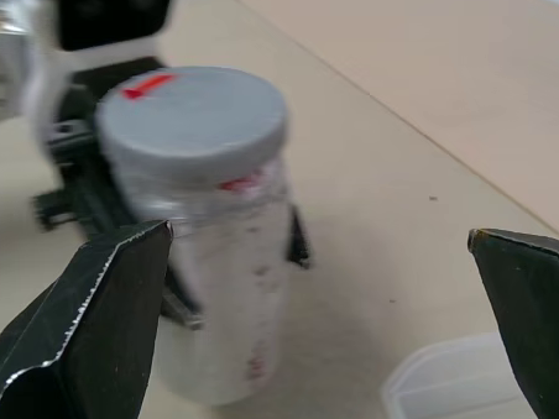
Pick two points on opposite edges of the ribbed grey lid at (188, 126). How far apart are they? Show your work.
True size ≈ 4.9 cm
Edge pixels: (98, 126), (286, 126)
Apparent size = 286 - 98 = 188 px
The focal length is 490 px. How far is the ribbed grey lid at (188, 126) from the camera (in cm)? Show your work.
Distance from the camera = focal length * true size / apparent size = 490 * 4.9 / 188 = 12.8 cm
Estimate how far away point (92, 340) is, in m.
0.063
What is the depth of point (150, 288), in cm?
8.9
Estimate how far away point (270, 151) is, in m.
0.127
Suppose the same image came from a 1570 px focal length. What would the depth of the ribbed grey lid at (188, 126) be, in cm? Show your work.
Distance from the camera = focal length * true size / apparent size = 1570 * 4.9 / 188 = 40.9 cm
